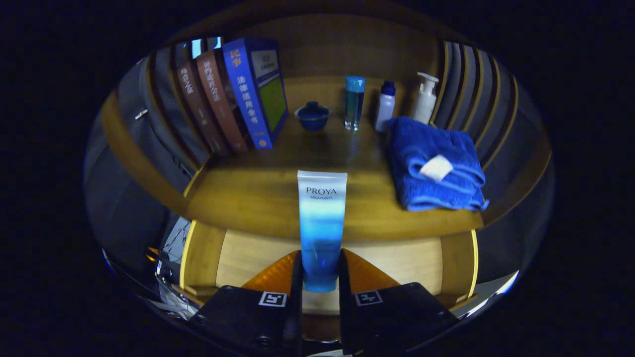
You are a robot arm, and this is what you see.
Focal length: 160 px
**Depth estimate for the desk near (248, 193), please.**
That's 23.7 cm.

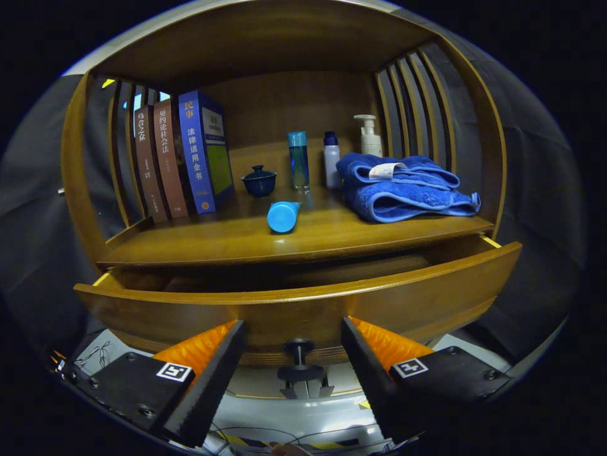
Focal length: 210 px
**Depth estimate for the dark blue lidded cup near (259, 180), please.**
That's 37.3 cm.

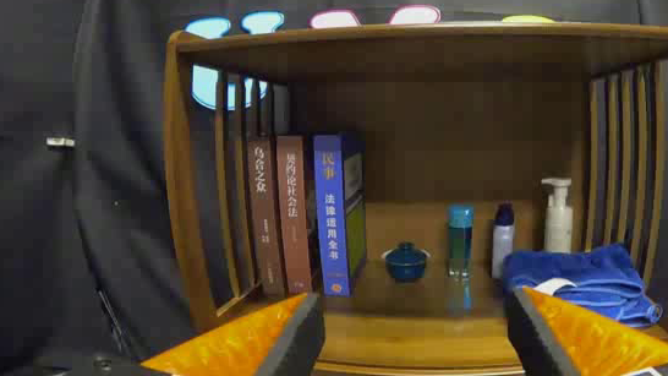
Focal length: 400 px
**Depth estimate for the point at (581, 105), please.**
That's 57.7 cm.

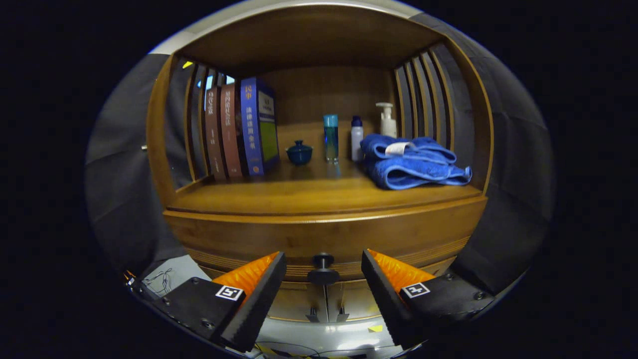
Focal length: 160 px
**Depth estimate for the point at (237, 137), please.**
That's 31.6 cm.

